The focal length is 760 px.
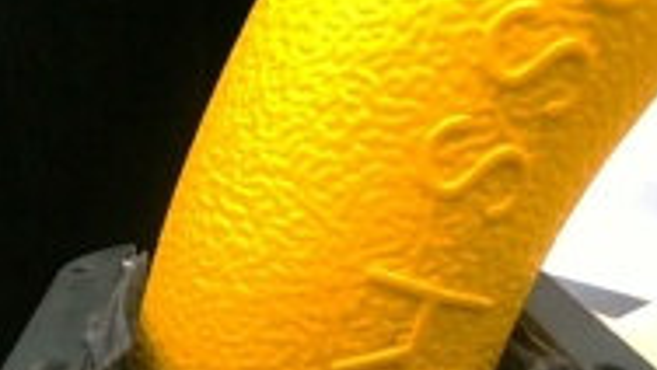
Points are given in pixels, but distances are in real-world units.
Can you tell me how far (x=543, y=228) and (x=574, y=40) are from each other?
1.8 cm

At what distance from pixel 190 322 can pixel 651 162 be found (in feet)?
5.724

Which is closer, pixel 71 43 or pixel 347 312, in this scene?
pixel 347 312

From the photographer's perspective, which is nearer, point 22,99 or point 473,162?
point 473,162

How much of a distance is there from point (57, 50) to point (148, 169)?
0.263m

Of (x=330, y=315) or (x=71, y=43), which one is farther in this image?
(x=71, y=43)

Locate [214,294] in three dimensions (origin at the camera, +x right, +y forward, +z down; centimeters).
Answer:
(-1.1, 7.2, 1.1)

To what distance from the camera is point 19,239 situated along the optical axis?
3.664 feet

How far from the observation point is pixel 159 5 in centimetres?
122.2

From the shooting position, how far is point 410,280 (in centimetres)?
7.0

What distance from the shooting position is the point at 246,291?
7.1cm

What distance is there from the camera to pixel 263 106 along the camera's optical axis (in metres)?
0.071

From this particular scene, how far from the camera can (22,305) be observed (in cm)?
114.5

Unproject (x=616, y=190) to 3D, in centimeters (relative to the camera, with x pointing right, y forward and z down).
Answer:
(61.5, 173.7, 1.7)

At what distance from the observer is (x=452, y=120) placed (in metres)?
0.068

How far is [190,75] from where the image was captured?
1.308 meters

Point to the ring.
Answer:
[368,267]

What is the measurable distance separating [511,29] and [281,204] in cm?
2.4
